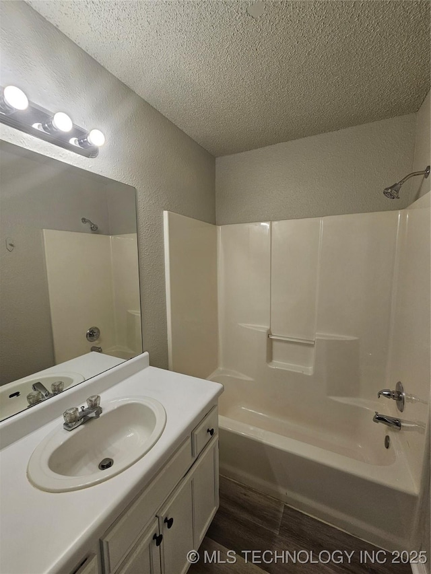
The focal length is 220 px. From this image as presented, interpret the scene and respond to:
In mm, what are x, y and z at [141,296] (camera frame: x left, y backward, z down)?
(466, -1379, 59)

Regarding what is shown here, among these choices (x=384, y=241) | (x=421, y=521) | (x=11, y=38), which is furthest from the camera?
(x=384, y=241)

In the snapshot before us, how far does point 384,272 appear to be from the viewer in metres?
1.59

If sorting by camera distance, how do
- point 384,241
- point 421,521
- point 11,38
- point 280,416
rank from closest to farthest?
point 11,38 → point 421,521 → point 384,241 → point 280,416

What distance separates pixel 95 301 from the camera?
114 cm

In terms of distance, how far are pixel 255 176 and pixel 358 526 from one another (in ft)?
7.97

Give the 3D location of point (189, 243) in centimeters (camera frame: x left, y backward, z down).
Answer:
(20, -173, -34)

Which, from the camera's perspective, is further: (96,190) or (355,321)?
(355,321)

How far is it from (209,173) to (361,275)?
60.7 inches

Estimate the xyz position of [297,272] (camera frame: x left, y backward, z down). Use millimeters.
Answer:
(-693, -1848, -124)

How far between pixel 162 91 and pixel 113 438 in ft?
5.93

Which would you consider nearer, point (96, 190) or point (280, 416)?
point (96, 190)

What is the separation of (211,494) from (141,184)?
1.75 meters

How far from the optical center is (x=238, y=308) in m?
2.13

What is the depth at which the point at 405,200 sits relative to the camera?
1.53 metres

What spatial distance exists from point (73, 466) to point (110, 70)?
1.80 metres

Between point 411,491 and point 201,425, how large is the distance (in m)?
1.06

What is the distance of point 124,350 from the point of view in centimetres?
126

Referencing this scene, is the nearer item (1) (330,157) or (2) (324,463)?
(2) (324,463)

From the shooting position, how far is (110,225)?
118 centimetres

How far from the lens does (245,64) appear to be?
1.09m

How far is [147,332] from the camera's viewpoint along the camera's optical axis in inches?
55.9

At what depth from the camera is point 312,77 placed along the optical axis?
116 centimetres
